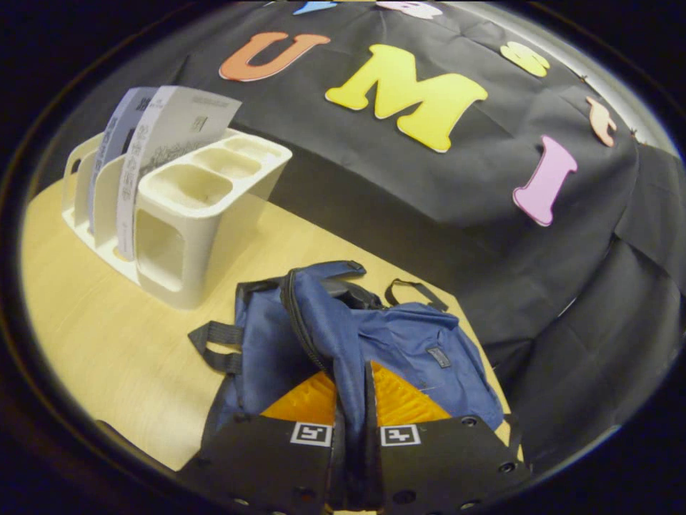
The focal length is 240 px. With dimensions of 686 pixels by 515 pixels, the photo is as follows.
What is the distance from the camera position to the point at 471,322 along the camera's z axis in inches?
27.75

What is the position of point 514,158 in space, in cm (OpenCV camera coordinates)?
(43.4, -30.9, 44.0)

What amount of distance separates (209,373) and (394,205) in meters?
0.537

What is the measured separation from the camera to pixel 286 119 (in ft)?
1.677

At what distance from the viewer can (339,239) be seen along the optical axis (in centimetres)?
63.3

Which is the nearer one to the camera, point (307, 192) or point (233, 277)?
point (233, 277)

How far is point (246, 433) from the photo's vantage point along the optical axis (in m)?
0.054

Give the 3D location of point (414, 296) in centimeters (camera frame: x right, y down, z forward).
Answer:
(18.5, 11.1, 57.8)

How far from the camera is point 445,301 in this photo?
2.116ft

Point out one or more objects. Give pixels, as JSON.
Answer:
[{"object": "blue schoolbag", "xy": [394, 336]}]

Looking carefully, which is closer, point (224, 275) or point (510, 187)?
point (224, 275)

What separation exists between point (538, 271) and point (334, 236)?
66.1 centimetres

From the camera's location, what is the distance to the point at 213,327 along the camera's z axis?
0.712 feet

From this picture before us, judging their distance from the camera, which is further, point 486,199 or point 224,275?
point 486,199

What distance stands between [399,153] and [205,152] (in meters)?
0.429

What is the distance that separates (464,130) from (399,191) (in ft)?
0.857

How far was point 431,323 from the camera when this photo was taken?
0.345m

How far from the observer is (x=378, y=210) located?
0.579 m
